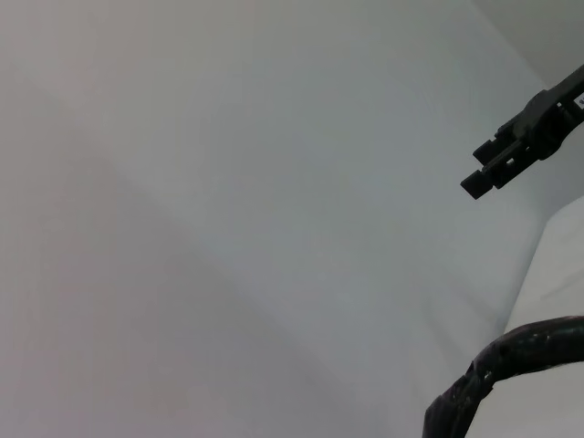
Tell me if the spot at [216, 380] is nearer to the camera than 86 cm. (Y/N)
Y

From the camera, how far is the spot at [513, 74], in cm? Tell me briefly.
It's 80 cm away.

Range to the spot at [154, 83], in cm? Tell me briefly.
The camera is 45 cm from the spot at [154, 83].

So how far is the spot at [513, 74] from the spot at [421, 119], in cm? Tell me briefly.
About 26 cm.

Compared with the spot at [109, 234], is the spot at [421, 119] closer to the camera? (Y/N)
N

